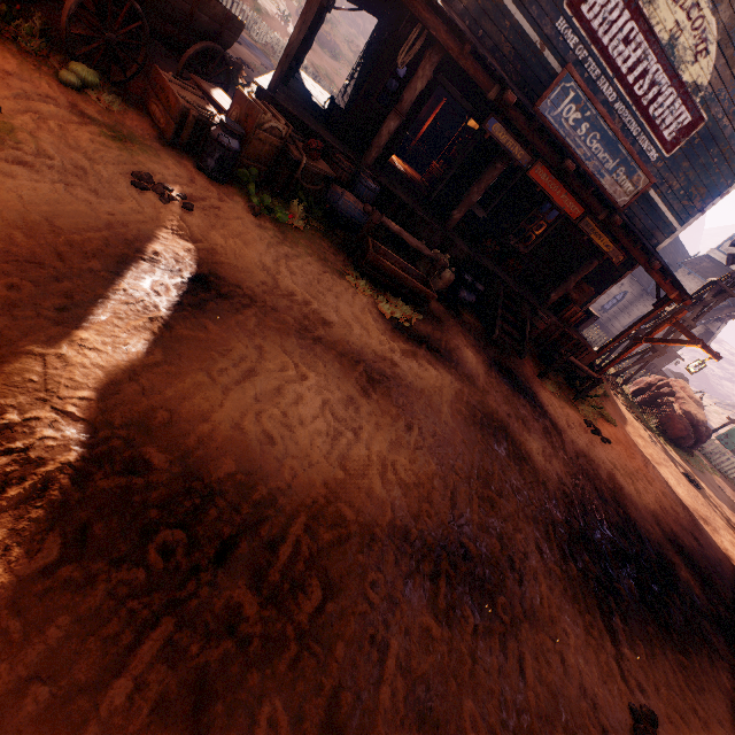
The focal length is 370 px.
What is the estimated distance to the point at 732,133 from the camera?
9.78 m

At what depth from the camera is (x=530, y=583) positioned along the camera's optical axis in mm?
3639

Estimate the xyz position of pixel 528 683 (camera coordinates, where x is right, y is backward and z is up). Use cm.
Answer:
(124, -282, -243)

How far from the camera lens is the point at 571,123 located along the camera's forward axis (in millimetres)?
7570

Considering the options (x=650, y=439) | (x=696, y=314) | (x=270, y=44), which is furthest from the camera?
(x=270, y=44)

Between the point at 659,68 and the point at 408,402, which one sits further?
the point at 659,68

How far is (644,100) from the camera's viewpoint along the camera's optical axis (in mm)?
9125

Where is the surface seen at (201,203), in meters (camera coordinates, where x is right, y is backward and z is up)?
(-2.09, -4.63, 2.06)

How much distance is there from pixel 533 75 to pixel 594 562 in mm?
10173

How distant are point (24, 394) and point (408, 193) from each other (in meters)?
9.25

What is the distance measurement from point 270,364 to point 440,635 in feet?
8.29

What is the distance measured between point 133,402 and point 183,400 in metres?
0.31

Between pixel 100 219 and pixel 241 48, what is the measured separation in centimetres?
1760

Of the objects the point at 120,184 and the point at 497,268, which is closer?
the point at 120,184

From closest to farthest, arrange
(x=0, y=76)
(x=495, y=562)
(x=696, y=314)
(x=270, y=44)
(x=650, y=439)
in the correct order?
(x=495, y=562) < (x=0, y=76) < (x=650, y=439) < (x=696, y=314) < (x=270, y=44)

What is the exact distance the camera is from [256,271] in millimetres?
4371

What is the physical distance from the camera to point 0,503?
65.8 inches

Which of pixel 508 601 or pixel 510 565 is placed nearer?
pixel 508 601

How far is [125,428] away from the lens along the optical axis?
7.32ft

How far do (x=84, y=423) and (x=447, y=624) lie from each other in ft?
9.19

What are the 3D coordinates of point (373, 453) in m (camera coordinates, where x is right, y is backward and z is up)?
(0.06, -3.48, -0.81)

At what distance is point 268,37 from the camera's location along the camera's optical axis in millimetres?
20672

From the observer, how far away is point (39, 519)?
172 cm
